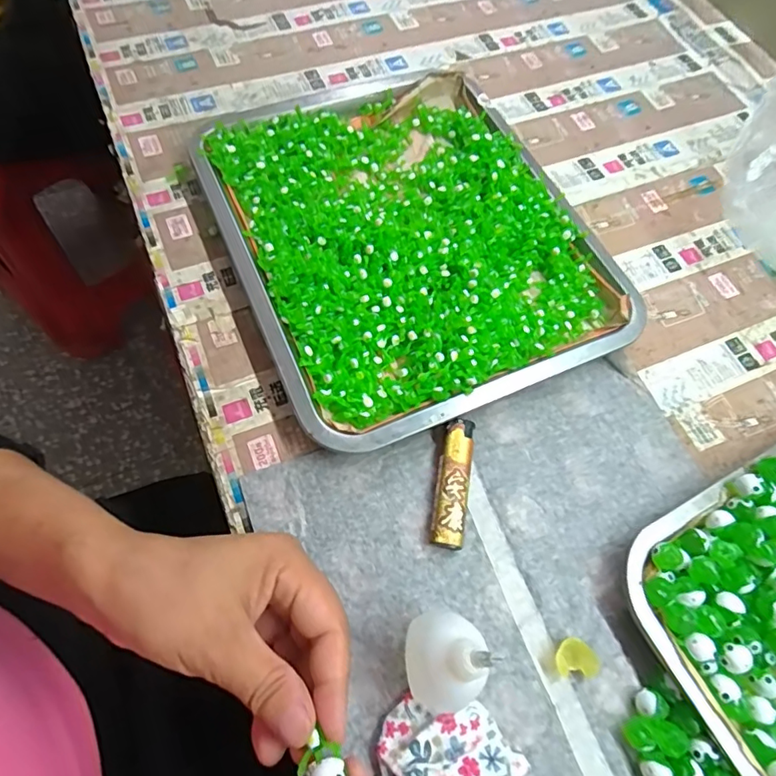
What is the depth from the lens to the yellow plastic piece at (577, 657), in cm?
28.3
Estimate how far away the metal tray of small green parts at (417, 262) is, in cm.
39.9
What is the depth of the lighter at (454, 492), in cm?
31.7
